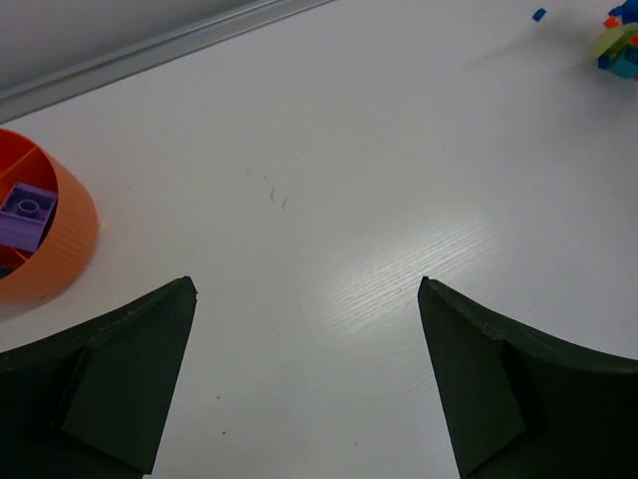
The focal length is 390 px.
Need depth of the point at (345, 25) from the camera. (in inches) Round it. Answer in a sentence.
Relative to the camera, the point at (345, 25) sits at a depth of 20 in.
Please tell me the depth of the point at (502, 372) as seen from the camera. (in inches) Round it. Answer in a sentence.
The z-distance from the camera to the point at (502, 372) is 3 in.
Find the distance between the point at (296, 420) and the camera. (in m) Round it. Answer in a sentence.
From the viewpoint of this photo, the point at (296, 420) is 0.38 m away.
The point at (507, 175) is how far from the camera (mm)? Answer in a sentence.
Along the camera's viewing axis, the point at (507, 175) is 477 mm out.
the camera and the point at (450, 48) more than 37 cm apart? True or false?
True
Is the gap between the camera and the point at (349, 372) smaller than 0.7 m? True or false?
True
